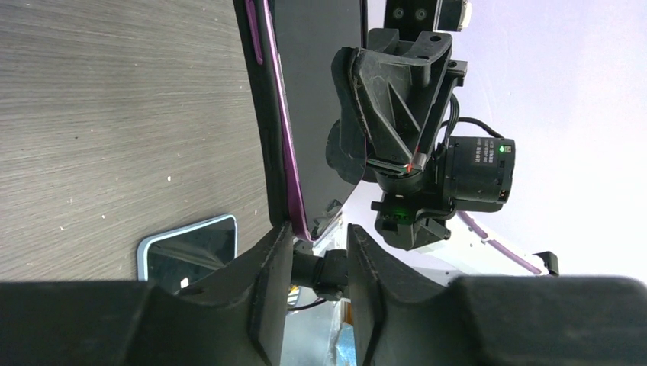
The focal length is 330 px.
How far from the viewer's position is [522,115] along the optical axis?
69.5cm

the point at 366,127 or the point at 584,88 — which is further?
the point at 584,88

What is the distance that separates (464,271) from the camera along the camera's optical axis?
0.398m

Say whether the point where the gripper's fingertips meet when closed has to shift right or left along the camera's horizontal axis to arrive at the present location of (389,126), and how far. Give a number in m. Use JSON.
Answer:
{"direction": "right", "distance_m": 0.039}

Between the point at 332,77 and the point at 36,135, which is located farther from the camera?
the point at 36,135

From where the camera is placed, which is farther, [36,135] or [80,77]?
[80,77]

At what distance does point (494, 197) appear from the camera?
0.896 feet

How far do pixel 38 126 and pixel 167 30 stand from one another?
0.160 meters

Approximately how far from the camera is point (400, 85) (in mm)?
195

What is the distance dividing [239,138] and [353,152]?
32.2cm

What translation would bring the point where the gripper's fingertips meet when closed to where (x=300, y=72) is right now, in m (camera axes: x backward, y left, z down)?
(0.025, 0.006, -0.060)

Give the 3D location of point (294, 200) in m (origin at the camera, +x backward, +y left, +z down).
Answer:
(-0.135, 0.012, 0.007)

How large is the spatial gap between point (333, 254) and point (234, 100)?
1.070ft

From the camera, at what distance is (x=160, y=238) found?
1.147 ft

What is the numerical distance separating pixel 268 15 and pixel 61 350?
0.332ft

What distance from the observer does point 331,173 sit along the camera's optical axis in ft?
0.538

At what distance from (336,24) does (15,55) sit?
236mm

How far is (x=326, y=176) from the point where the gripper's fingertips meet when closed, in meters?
0.024

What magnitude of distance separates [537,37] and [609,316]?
797 mm

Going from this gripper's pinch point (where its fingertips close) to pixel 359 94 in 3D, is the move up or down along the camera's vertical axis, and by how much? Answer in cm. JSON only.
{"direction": "up", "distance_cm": 6.1}

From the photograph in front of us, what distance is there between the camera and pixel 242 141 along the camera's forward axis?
1.581ft

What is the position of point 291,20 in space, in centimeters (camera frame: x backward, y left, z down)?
(-11.4, 1.1, -5.7)

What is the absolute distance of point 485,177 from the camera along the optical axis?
0.875 ft

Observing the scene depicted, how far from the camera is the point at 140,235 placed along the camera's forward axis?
0.339 metres

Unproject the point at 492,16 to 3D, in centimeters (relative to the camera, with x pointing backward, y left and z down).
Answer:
(-66.9, -34.7, -34.4)

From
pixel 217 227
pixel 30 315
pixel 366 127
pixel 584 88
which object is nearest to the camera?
pixel 30 315

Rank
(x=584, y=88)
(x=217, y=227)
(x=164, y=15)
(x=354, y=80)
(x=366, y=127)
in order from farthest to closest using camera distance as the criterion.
(x=584, y=88) → (x=217, y=227) → (x=164, y=15) → (x=366, y=127) → (x=354, y=80)
